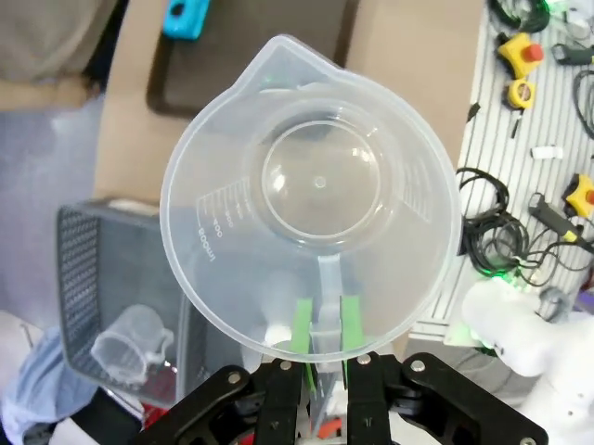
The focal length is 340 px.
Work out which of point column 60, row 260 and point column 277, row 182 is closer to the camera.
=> Point column 277, row 182.
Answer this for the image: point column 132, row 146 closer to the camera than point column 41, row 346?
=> Yes.
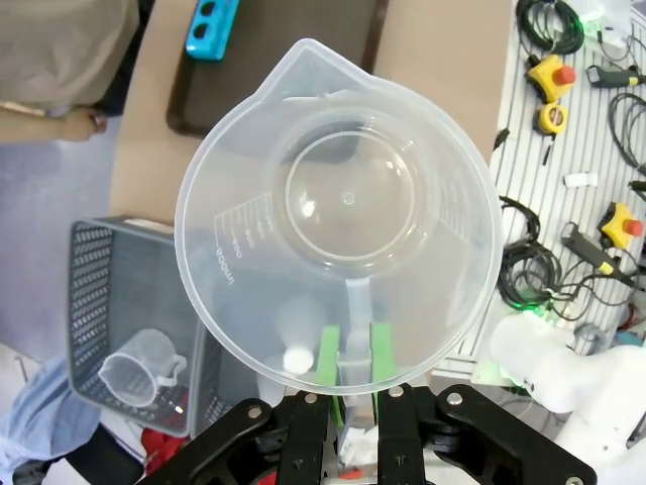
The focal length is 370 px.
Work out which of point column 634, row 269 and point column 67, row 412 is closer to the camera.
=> Point column 634, row 269.
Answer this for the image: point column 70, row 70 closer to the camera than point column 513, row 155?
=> Yes.
